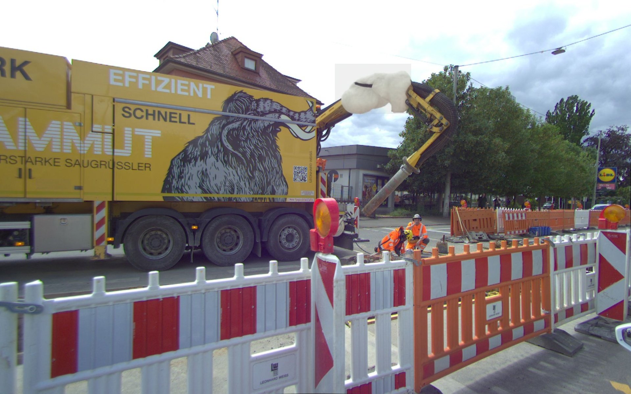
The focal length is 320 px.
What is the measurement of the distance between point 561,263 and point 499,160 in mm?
20363

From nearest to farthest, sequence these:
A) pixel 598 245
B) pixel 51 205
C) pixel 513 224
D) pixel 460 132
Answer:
pixel 598 245
pixel 51 205
pixel 513 224
pixel 460 132

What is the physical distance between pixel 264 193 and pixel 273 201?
629mm

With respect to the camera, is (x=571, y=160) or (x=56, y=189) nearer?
(x=56, y=189)

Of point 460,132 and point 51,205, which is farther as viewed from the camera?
point 460,132

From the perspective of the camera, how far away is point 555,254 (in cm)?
370

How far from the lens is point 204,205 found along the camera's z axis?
273 inches

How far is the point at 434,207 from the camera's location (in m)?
24.4

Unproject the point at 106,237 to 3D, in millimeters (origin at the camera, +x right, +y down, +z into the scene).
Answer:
(-3813, 660, 5829)

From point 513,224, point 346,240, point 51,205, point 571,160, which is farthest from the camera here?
point 571,160

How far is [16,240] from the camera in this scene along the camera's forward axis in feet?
17.2

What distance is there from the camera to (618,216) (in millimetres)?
22161

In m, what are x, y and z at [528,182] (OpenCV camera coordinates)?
(20.95, -1.62, 32.24)

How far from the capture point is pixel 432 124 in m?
7.38

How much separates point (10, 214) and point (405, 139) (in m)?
22.4

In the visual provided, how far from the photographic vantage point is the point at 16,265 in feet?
19.8

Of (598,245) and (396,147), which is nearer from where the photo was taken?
(598,245)

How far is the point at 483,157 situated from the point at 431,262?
17.3m

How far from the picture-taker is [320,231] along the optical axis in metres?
7.84

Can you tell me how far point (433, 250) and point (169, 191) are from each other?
653 centimetres

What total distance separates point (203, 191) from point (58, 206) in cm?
255

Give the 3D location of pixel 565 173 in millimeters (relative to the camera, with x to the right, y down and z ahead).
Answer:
(25924, -2601, 33842)

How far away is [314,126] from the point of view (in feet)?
31.9
